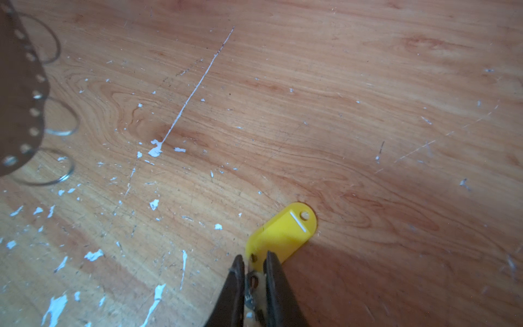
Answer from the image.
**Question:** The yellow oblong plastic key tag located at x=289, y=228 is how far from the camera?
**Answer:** 114 millimetres.

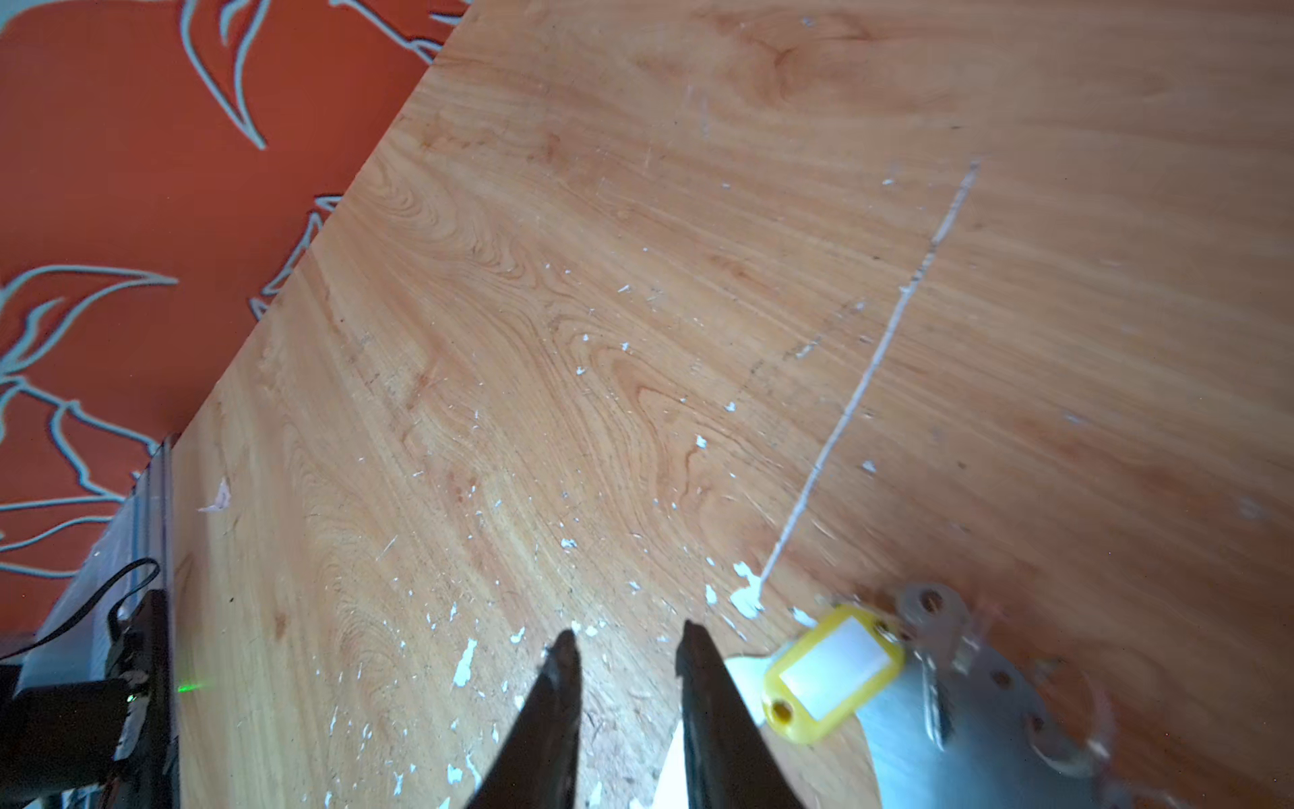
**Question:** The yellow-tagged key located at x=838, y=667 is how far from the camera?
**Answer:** 138 millimetres.

